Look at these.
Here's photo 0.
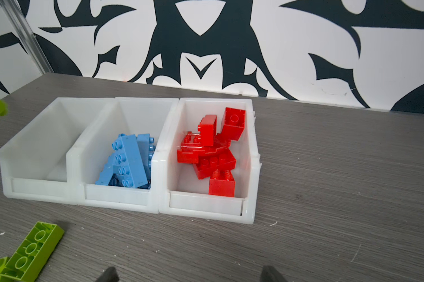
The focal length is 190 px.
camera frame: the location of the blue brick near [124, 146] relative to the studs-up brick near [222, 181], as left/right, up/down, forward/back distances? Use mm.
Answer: left 131 mm, up 44 mm, forward 29 mm
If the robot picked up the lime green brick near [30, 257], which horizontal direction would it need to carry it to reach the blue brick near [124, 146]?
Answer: right
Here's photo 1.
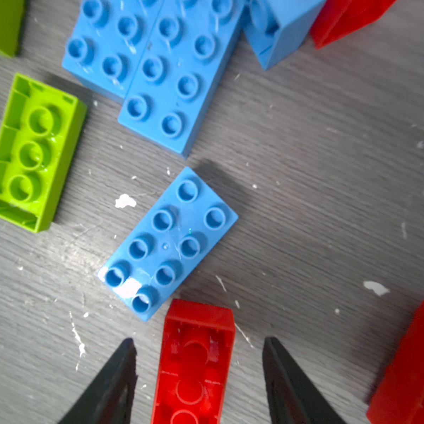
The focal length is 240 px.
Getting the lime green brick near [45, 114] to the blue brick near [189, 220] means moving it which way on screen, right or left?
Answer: right
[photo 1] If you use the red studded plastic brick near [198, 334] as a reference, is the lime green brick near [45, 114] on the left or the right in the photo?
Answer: left
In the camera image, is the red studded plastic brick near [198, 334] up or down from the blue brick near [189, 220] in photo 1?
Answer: down
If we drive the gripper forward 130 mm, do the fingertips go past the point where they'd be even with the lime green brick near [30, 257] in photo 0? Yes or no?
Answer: yes
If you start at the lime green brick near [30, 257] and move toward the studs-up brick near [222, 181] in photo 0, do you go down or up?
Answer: up
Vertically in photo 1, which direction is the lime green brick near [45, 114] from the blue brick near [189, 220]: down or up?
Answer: up
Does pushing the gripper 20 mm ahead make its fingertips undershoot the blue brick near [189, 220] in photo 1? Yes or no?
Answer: yes
